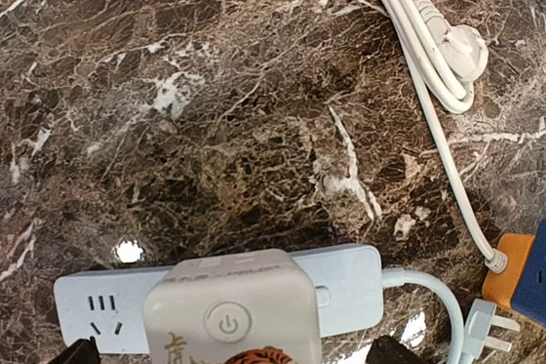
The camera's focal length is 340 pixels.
**Which direction word would mislead someone about where the white power strip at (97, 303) is relative to the tiger charger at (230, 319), left or right?**
right

**Cutting the photo along a vertical line between the white power strip and the tiger charger, which half, right or left, would the tiger charger end up in?**
right

